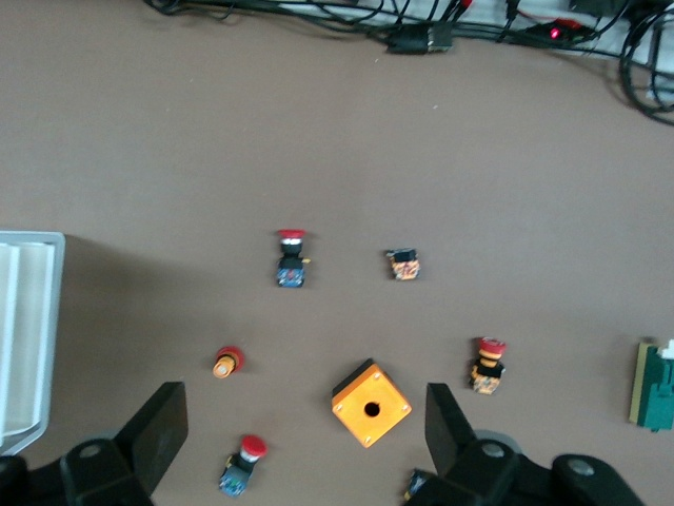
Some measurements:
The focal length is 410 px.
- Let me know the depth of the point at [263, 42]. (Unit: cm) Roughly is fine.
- 56 cm
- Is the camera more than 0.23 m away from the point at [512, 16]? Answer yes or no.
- Yes
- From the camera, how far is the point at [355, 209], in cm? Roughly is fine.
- 58 cm
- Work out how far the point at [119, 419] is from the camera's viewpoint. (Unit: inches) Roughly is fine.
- 23 in
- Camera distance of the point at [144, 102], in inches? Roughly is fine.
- 22 in
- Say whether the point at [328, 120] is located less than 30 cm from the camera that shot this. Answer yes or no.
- No
